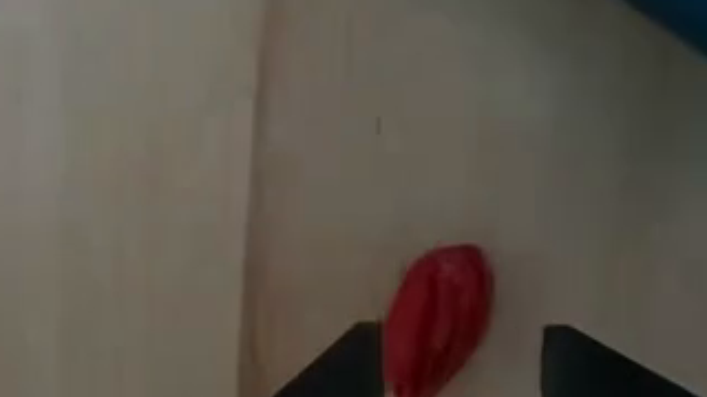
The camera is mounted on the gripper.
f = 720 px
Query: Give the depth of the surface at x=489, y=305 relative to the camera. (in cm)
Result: 12.8
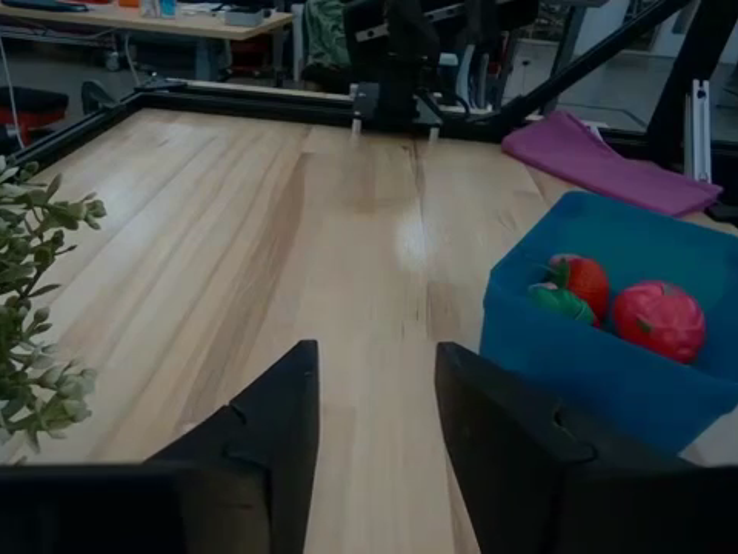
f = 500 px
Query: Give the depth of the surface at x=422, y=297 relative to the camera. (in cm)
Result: 37.0
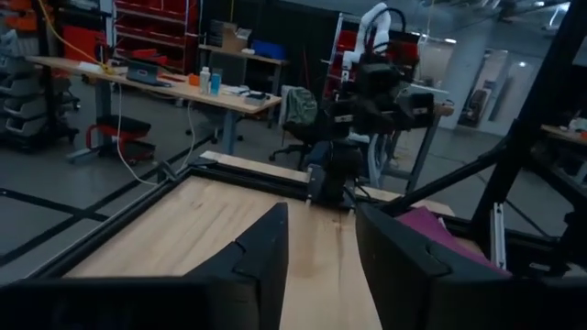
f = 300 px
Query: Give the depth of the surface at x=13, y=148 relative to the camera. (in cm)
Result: 272.2
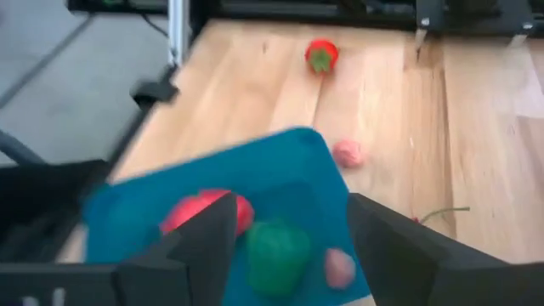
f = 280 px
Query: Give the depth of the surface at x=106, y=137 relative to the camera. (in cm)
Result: 144.5
